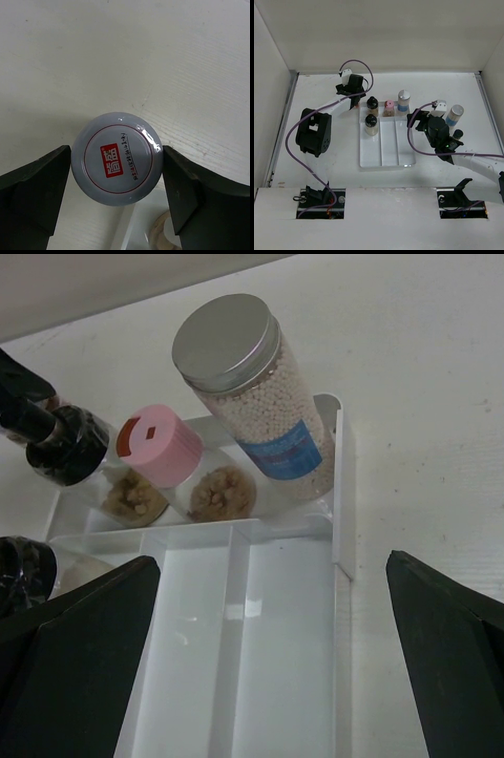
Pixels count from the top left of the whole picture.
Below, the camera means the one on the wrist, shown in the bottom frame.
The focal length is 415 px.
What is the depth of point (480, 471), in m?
0.292
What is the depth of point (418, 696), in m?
0.116
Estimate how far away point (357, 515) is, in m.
0.311
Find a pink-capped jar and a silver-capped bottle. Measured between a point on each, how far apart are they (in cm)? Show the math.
Pink-capped jar: pixel (156, 438), depth ~ 26.1 cm
Silver-capped bottle: pixel (251, 396), depth ~ 21.8 cm
Offset in the image plane ~ 6.5 cm
Depth offset = 26.1 - 21.8 = 4.3 cm
Straight-line distance = sqrt(offset in the image plane**2 + depth offset**2) = sqrt(6.5**2 + 4.3**2) = 7.8 cm
